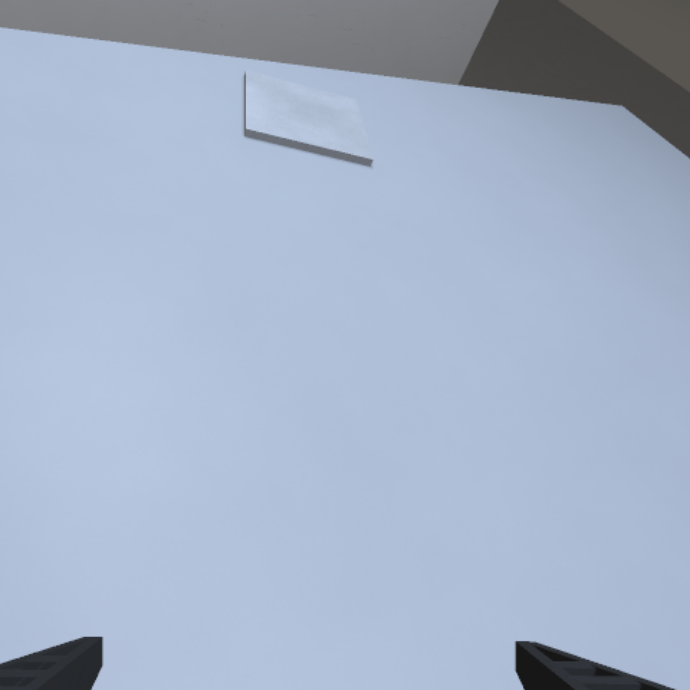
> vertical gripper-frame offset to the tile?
175 millimeters up.
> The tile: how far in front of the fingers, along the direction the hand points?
233 millimeters.
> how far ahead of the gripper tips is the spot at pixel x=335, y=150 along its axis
219 millimeters.
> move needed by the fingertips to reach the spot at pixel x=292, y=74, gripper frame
10 millimeters to the left; 220 millimeters up; 279 millimeters forward.
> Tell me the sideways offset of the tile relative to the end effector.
2 millimeters to the left.
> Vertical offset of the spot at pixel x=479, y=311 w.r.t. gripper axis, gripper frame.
65 millimeters up.
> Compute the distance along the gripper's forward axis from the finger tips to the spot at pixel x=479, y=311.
169 millimeters.
